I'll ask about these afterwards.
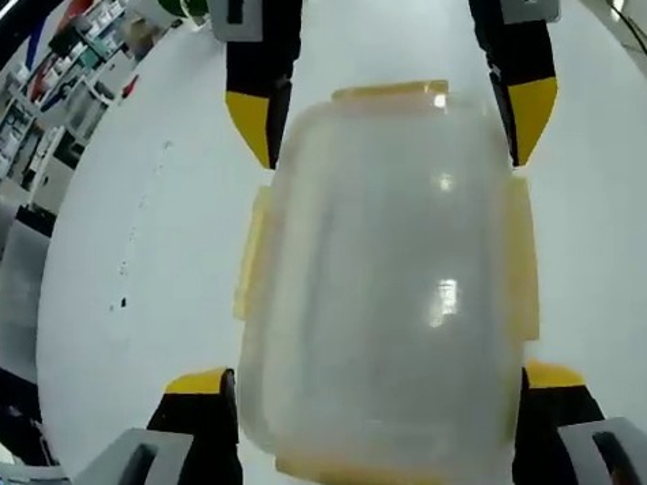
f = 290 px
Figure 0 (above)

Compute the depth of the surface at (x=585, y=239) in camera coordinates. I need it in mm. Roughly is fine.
127 mm

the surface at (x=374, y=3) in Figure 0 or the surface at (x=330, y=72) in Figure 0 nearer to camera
the surface at (x=330, y=72) in Figure 0

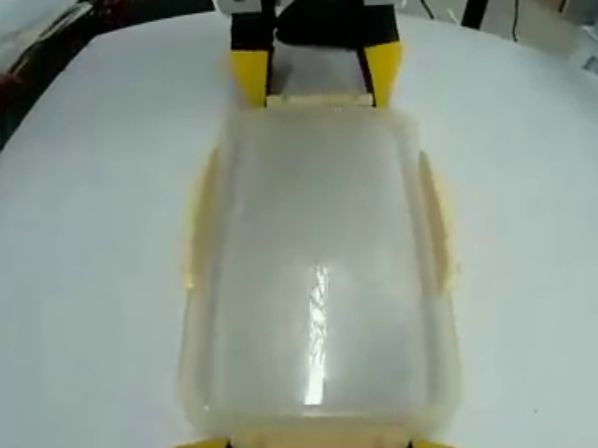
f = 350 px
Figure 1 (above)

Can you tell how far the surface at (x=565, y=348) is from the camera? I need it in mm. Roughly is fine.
131 mm

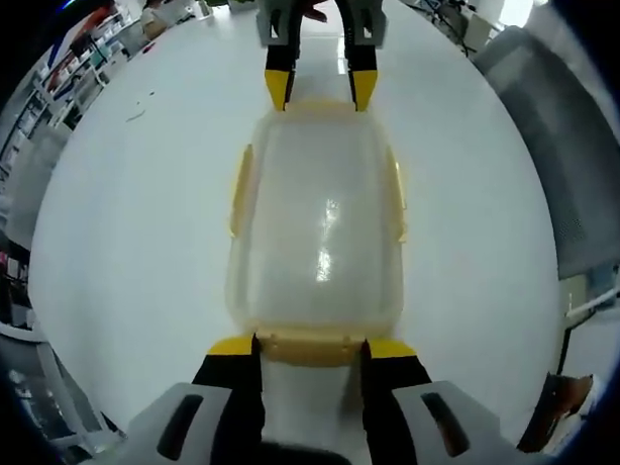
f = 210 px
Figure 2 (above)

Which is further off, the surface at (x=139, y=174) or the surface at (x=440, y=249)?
the surface at (x=139, y=174)

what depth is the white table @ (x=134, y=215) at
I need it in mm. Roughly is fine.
165 mm

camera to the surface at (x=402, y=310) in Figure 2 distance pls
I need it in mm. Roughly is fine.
126 mm

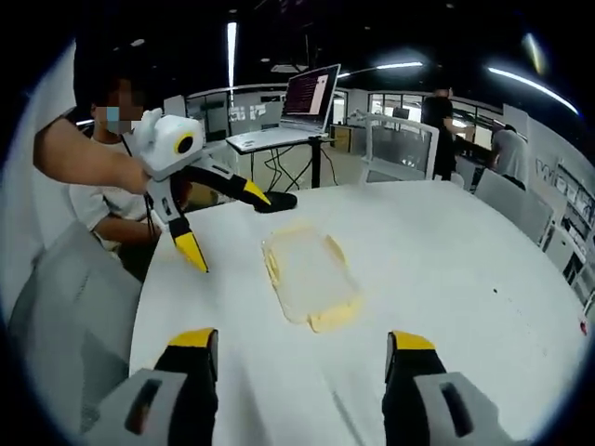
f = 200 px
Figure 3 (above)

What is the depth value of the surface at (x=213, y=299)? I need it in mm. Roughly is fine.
245 mm

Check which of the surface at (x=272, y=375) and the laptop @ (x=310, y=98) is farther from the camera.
the laptop @ (x=310, y=98)

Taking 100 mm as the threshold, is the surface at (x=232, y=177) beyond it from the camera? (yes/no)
yes

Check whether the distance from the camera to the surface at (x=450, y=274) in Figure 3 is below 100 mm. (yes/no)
no

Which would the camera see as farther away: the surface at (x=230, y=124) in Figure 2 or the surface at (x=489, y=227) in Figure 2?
the surface at (x=230, y=124) in Figure 2

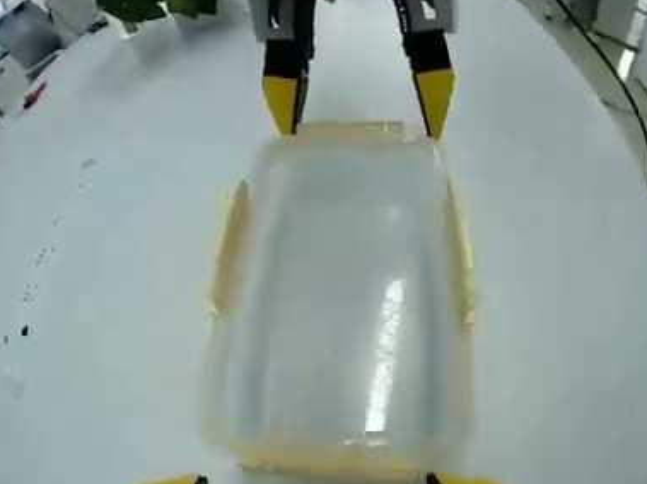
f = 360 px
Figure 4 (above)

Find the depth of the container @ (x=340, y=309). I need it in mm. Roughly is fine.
222 mm

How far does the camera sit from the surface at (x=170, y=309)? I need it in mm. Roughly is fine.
236 mm

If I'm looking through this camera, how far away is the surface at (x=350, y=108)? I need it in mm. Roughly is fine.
336 mm

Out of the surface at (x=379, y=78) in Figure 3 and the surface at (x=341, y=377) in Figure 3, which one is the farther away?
the surface at (x=379, y=78) in Figure 3

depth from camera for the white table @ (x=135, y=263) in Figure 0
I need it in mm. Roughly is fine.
282 mm

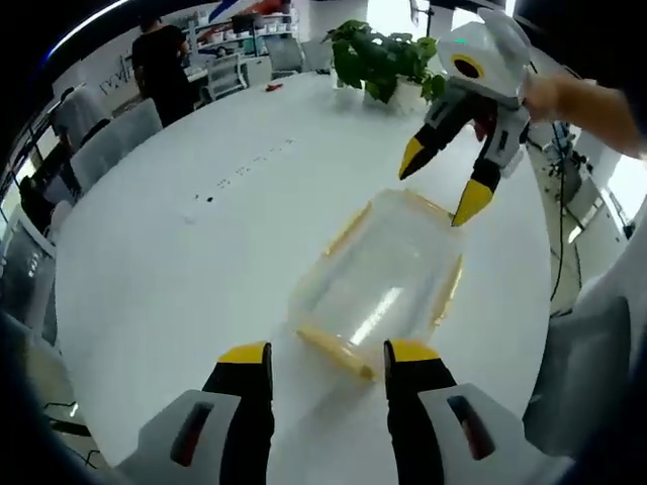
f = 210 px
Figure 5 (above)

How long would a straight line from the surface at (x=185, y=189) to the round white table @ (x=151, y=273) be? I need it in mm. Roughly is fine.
177 mm

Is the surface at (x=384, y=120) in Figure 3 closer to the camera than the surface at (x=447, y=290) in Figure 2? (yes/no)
no

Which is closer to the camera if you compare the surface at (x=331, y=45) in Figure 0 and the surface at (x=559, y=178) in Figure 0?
the surface at (x=559, y=178) in Figure 0

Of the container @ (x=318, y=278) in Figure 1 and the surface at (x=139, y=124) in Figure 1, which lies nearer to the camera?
the container @ (x=318, y=278) in Figure 1

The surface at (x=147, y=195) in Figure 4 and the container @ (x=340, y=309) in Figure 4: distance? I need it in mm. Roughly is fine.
211 mm

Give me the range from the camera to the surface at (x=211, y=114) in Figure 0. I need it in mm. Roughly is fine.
318 mm

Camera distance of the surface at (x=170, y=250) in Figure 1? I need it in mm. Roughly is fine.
166 mm

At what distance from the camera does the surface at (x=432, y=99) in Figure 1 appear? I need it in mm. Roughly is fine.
234 mm

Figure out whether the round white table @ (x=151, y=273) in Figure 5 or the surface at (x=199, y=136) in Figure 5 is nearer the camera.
the round white table @ (x=151, y=273) in Figure 5

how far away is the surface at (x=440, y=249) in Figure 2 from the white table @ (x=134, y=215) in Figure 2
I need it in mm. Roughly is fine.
279 mm

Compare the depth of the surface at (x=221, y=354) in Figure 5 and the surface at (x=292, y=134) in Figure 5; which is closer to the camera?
the surface at (x=221, y=354) in Figure 5

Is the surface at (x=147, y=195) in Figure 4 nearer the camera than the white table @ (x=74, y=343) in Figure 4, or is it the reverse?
the white table @ (x=74, y=343) in Figure 4

